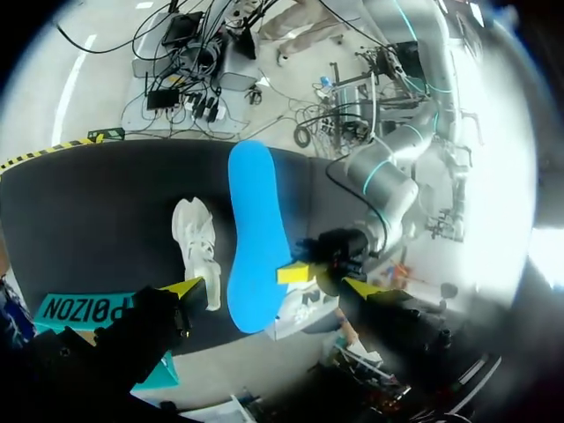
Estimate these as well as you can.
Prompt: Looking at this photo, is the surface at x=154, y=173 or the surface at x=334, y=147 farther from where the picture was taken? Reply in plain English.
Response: Of the surface at x=154, y=173 and the surface at x=334, y=147, the one sitting further away is the surface at x=334, y=147.

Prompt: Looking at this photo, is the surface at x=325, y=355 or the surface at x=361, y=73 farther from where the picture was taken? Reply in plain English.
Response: Of the surface at x=325, y=355 and the surface at x=361, y=73, the one sitting further away is the surface at x=325, y=355.

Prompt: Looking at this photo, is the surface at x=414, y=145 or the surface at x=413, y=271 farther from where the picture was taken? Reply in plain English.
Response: Of the surface at x=414, y=145 and the surface at x=413, y=271, the one sitting further away is the surface at x=413, y=271.

